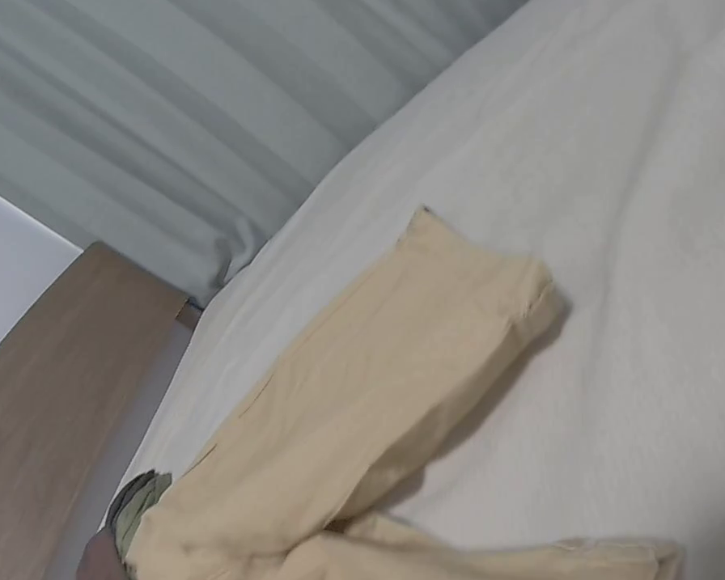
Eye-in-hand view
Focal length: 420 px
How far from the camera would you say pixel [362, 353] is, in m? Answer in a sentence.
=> Seen from the camera, pixel [362, 353] lies at a depth of 0.282 metres.
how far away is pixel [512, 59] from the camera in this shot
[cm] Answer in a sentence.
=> Pixel [512, 59] appears at a camera distance of 55.5 centimetres.
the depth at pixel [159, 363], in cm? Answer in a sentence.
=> The range from the camera to pixel [159, 363] is 126.6 centimetres.
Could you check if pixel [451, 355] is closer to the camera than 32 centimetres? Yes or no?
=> yes
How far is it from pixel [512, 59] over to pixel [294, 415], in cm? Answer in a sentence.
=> Pixel [512, 59] and pixel [294, 415] sit about 55.6 centimetres from each other.
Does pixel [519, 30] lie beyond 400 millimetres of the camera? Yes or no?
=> yes
